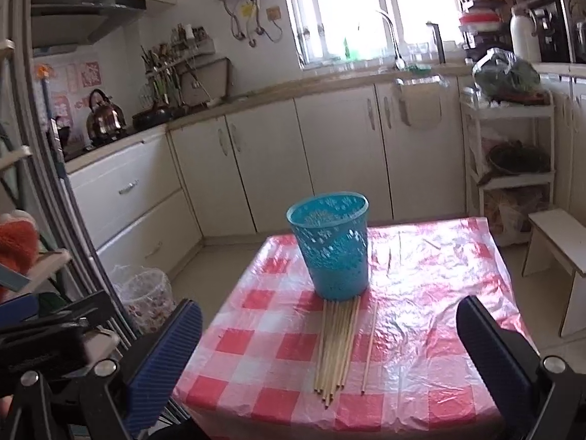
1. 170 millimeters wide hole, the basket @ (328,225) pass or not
yes
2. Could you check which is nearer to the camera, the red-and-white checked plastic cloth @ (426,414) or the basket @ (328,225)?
red-and-white checked plastic cloth
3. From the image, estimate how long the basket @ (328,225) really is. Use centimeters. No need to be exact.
19
